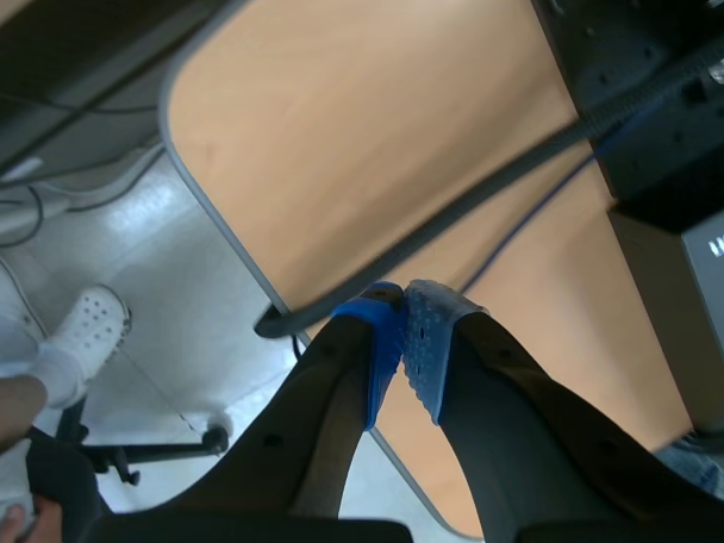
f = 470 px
point <314, 181> z distance from camera	313 mm
point <48, 130> range from camera	524 mm
point <449, 407> depth	107 mm
depth reading for point <378, 186>	316 mm
est. distance point <378, 186> to point <449, 407>	227 mm
